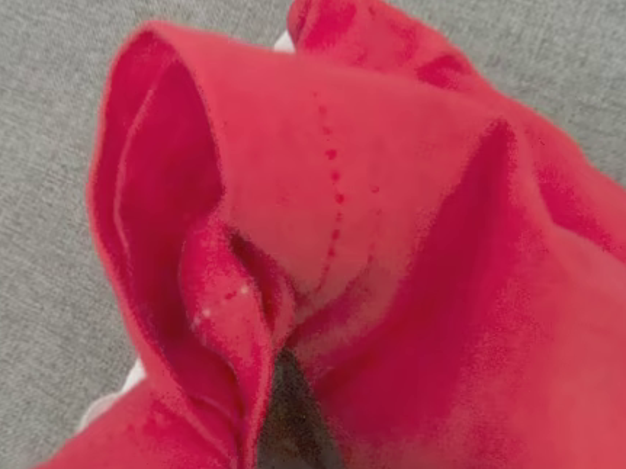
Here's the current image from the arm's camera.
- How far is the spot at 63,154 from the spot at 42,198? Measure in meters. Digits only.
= 0.012
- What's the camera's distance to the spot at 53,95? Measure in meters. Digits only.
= 0.173
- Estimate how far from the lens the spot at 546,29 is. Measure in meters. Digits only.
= 0.169
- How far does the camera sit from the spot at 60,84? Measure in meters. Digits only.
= 0.174
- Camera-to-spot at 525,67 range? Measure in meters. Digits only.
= 0.167
